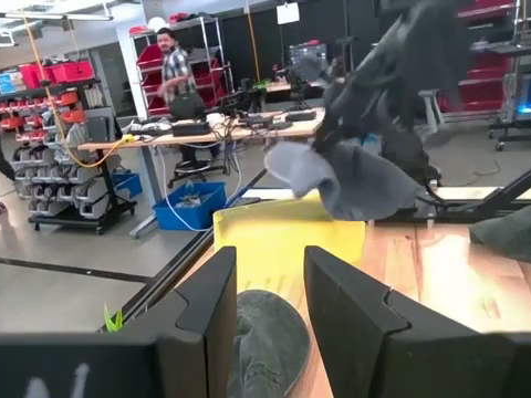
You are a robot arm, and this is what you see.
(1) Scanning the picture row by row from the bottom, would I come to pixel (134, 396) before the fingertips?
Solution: Yes.
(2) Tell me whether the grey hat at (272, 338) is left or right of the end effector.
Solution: Right.
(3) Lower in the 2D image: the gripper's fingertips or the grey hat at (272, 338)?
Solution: In the 2D image, the grey hat at (272, 338) appears lower than the gripper's fingertips.
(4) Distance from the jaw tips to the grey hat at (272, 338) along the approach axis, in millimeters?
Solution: Looks like 265 millimeters.
